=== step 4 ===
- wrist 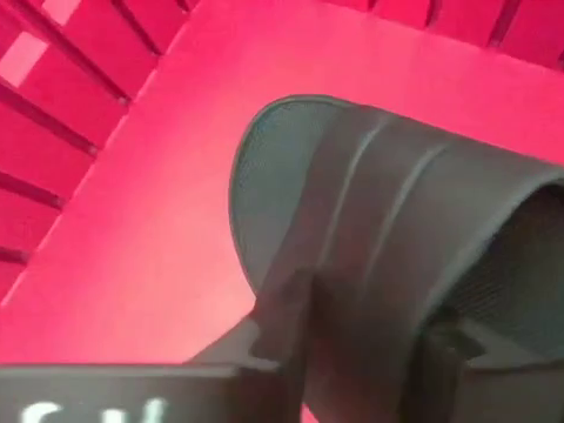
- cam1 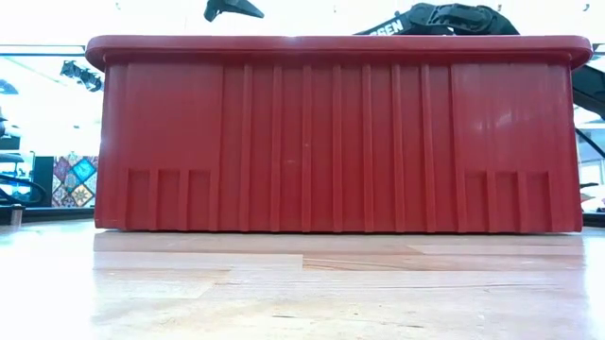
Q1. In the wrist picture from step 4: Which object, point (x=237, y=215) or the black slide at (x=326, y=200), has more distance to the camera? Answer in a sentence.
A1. Point (x=237, y=215) is farther.

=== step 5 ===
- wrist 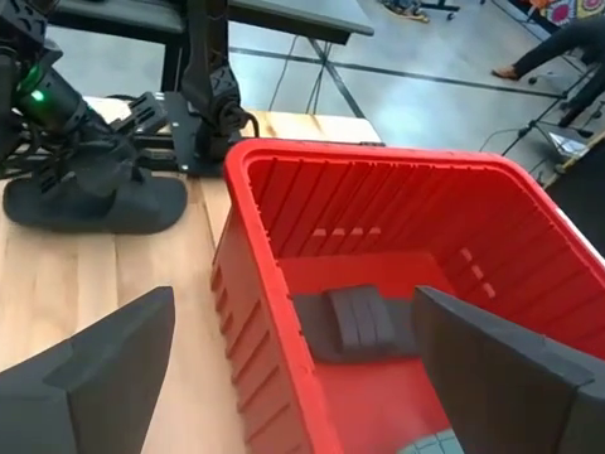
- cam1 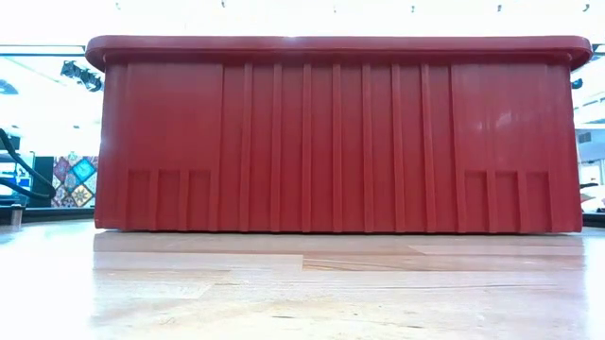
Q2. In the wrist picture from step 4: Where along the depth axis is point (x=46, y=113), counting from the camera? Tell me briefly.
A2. Approximately 17.8 cm.

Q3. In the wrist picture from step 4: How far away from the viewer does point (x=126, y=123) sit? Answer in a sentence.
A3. It's roughly 21.4 cm from the lens.

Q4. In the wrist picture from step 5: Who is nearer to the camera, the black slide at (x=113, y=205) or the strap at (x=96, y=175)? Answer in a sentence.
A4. The strap is in front.

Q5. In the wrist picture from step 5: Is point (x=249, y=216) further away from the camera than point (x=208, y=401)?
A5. no

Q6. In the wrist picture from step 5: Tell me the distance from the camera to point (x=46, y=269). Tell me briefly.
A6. 47.0 cm from the camera.

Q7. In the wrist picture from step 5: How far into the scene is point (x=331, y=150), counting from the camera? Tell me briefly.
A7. Depth: 48.1 cm.

